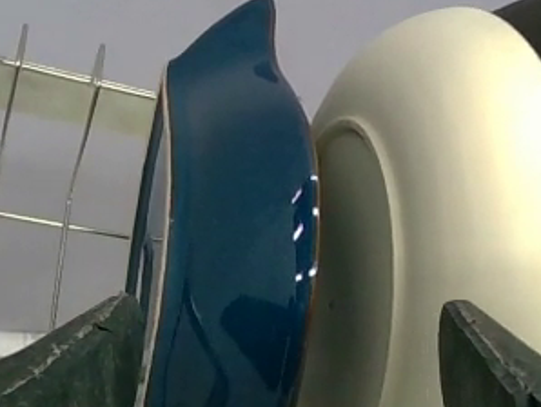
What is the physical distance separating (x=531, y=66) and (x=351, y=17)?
26.7 cm

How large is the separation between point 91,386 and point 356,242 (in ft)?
0.322

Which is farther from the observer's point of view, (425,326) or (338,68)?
(338,68)

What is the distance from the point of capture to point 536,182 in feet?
0.498

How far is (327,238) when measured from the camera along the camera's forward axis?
8.60 inches

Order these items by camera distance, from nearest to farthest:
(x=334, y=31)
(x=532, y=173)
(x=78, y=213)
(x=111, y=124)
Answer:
(x=532, y=173)
(x=111, y=124)
(x=334, y=31)
(x=78, y=213)

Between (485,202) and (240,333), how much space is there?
0.064 meters

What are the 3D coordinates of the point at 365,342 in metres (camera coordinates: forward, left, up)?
(0.188, -0.026, -0.037)

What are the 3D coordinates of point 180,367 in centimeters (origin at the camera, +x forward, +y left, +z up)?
(17.1, 2.1, -3.9)

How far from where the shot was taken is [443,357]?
14.1 cm

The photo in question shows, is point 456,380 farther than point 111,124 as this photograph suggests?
No

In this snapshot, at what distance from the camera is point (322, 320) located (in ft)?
0.708

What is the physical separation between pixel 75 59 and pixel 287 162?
0.273 metres

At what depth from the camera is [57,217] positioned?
501mm

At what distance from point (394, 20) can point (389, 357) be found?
303 mm

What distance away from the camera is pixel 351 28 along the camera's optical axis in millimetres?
432

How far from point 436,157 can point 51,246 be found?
0.410 metres

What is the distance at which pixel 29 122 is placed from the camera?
0.442 m

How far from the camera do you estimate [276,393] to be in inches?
6.65

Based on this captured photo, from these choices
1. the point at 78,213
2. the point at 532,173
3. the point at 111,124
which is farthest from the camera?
the point at 78,213

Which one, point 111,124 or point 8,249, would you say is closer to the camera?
point 111,124

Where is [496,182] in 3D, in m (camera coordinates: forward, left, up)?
(0.156, -0.050, 0.005)

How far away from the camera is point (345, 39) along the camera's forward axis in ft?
1.436
